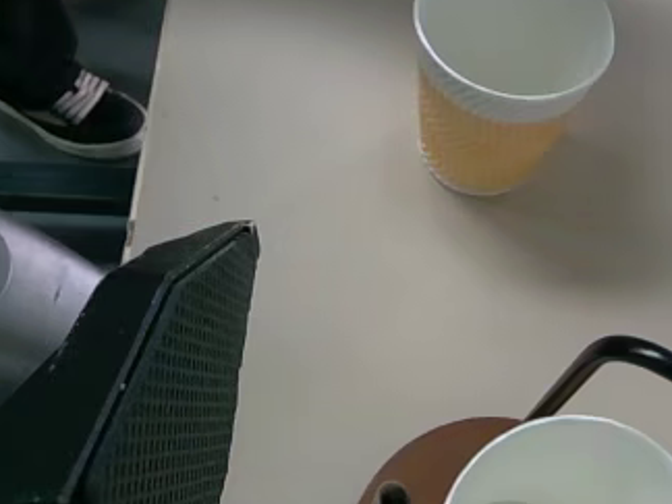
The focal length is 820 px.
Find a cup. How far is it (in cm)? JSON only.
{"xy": [515, 36], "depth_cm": 32.9}
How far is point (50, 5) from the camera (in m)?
1.013
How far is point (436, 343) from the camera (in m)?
0.319
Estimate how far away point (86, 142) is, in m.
1.143
